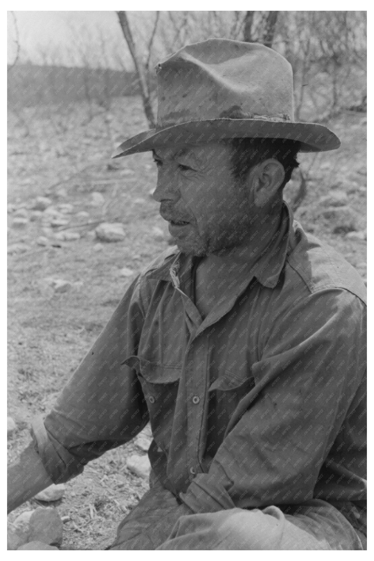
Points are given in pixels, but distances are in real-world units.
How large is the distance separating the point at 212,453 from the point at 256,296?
554 millimetres

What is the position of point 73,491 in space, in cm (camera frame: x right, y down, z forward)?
(-54, 100, 321)

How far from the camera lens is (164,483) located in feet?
8.22

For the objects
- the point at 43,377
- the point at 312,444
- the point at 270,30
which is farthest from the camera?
the point at 270,30

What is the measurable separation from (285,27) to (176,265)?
4.39 meters

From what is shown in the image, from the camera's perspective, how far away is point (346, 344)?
77.0 inches

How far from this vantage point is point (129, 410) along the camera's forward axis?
256cm

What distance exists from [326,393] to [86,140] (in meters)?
8.50

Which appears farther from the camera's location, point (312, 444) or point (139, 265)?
point (139, 265)

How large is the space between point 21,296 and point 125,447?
2092 millimetres

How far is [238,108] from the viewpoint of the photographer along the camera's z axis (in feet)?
6.60

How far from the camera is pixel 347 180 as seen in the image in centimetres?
705

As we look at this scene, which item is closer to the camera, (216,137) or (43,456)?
(216,137)

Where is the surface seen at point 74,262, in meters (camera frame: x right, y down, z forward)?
(-0.97, -0.15, 5.85)

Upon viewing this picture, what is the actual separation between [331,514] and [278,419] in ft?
1.23

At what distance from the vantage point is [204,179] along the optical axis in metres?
2.09

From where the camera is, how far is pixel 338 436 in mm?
2164

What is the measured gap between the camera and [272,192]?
7.04 ft

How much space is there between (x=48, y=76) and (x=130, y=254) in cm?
657

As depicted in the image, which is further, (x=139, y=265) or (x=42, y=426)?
(x=139, y=265)

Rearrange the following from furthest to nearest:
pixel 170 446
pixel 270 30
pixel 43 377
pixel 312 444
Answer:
pixel 270 30, pixel 43 377, pixel 170 446, pixel 312 444

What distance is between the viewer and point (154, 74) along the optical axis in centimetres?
813

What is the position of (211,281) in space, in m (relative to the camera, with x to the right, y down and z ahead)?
(0.08, 0.00, 2.31)
